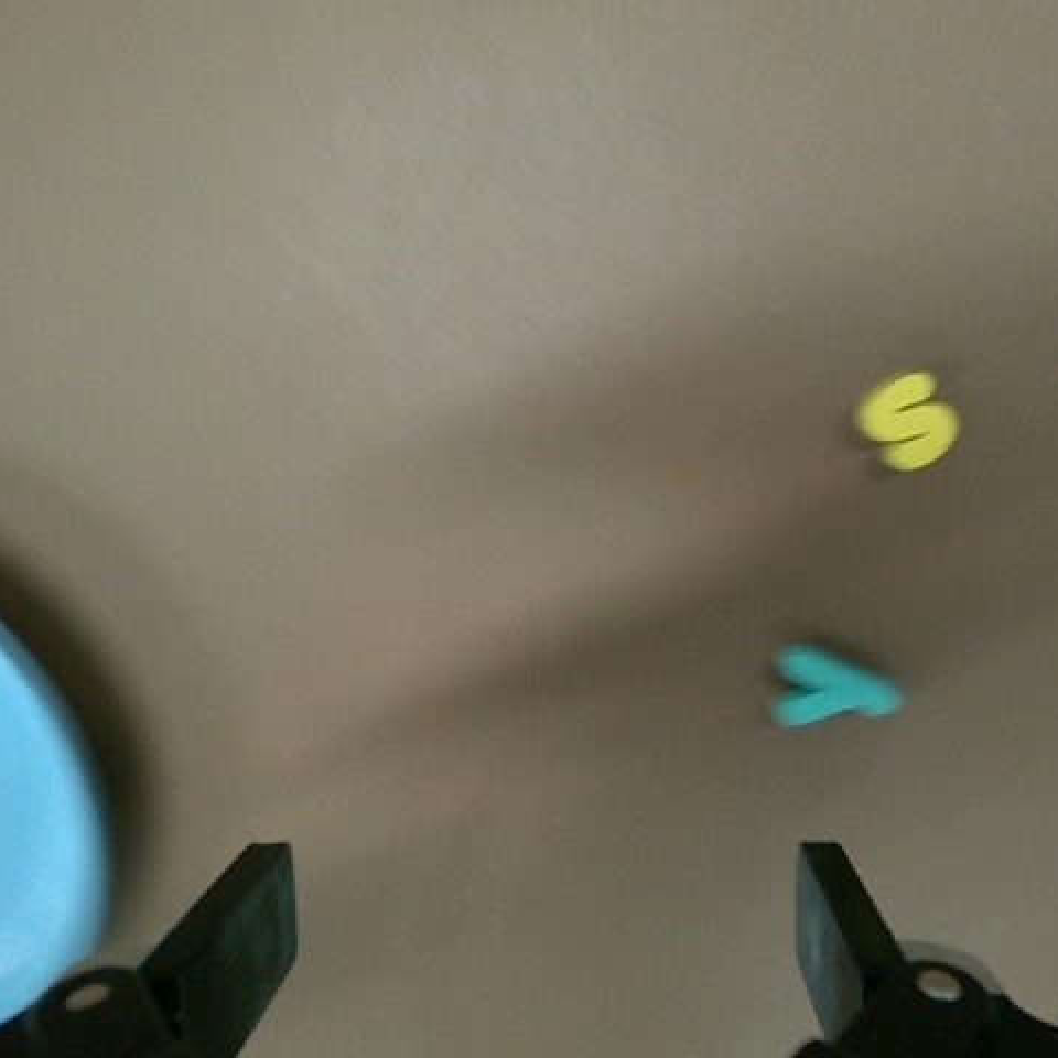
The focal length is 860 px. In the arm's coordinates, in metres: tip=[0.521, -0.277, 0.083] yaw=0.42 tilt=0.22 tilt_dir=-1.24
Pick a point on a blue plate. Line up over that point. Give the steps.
Blue plate: at (1, 902)
Where the gripper would land: (572, 656)
Gap right in the image ≈ -0.181 m
Gap up in the image ≈ -0.078 m
Image right, in the arm's axes = (cos(yaw), sin(yaw)) = (cos(0.42), sin(0.42)) = (0.913, 0.408)
Image up, in the arm's axes = (-sin(yaw), cos(yaw)) = (-0.408, 0.913)
Move = gap right * image right + gap up * image up = -0.181 * (0.913, 0.408) + (-0.078) * (-0.408, 0.913) = (-0.133, -0.145) m
Target = tip + move = (0.521, -0.277) + (-0.133, -0.145) = (0.388, -0.422) m
Distance to move = sqrt((-0.133)^2 + (-0.145)^2) = 0.197 m
Lined up before moving (within 0.02 m)? 0.197 >= 0.02, so no
